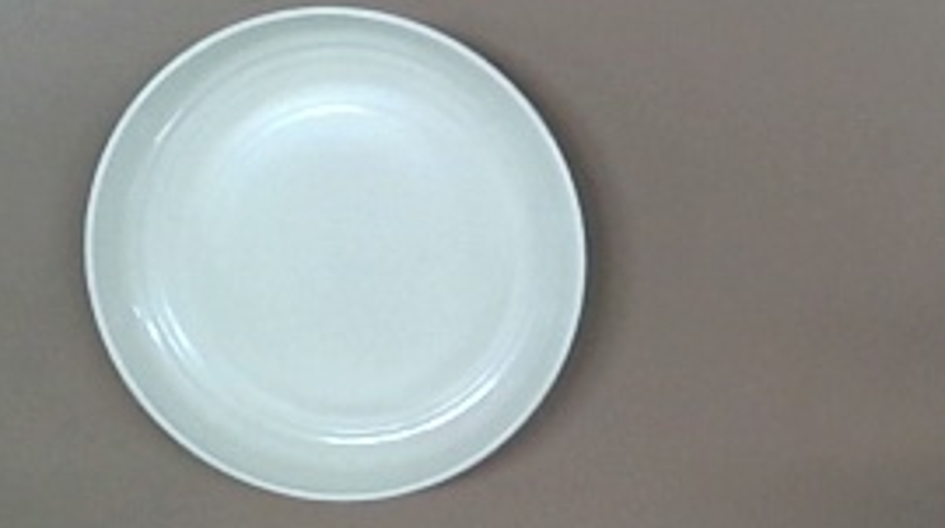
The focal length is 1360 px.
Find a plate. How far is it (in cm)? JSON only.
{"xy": [330, 218], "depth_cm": 55.3}
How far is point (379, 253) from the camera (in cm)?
55.4
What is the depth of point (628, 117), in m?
0.550
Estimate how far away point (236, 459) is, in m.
0.556
